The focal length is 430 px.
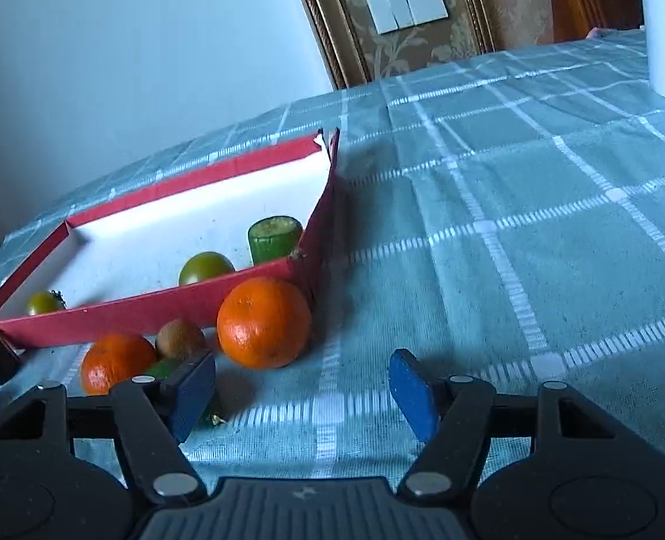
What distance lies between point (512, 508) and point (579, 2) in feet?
3.773

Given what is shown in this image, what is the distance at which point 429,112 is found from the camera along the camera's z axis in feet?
1.444

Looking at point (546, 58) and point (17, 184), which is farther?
point (17, 184)

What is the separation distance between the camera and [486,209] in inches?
10.06

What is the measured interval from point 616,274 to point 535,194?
9.3cm

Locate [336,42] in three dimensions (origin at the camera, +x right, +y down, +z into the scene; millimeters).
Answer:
(14, -473, 810)

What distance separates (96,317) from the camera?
24.3 cm

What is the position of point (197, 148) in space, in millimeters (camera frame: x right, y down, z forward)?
(-216, -195, 649)

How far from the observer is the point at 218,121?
91.7cm

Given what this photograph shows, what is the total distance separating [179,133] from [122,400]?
949 mm

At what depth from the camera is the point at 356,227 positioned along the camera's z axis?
285 mm

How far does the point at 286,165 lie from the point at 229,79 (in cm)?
62.6

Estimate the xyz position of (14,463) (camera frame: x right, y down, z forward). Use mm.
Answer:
(-51, 32, 50)

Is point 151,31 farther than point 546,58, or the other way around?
point 151,31

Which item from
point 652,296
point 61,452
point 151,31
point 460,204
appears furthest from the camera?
point 151,31

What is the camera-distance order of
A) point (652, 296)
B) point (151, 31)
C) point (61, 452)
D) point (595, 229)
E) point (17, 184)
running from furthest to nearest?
1. point (17, 184)
2. point (151, 31)
3. point (595, 229)
4. point (652, 296)
5. point (61, 452)

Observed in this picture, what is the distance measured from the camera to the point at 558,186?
25.2cm

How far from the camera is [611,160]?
0.256 meters

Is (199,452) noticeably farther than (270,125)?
No

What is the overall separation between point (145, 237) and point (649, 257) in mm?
402

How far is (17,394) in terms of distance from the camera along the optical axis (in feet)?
0.795

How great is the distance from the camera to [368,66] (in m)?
0.854
